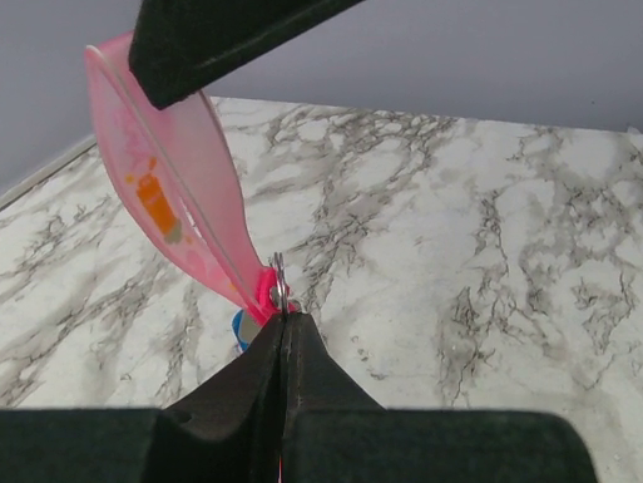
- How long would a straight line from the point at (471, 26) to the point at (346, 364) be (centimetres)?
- 44.8 cm
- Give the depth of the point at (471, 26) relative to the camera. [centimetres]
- 58.8 cm
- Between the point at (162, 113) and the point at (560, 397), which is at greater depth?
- The point at (560, 397)
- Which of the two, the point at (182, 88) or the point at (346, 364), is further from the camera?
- The point at (346, 364)
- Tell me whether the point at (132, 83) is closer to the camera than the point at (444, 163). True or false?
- True
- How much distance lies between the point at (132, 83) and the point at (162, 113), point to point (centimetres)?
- 0.9 cm
